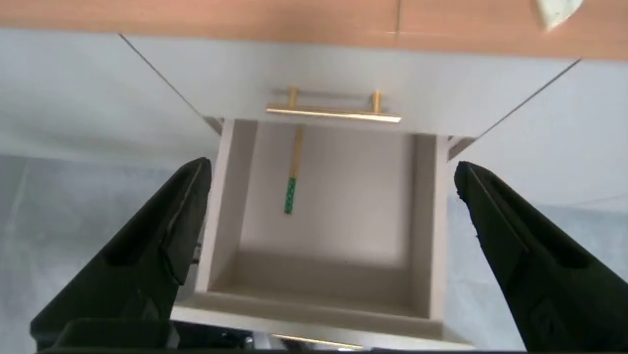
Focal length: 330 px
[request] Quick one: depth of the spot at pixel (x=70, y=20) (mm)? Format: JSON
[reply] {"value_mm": 253}
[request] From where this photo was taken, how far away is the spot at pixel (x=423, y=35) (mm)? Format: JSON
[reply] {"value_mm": 243}
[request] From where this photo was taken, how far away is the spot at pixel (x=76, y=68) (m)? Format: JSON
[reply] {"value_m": 0.310}
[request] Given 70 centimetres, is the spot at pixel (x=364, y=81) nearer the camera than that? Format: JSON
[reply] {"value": true}
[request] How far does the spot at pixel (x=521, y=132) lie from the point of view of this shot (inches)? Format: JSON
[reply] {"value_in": 15.4}
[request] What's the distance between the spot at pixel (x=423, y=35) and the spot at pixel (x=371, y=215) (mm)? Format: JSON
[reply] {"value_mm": 420}
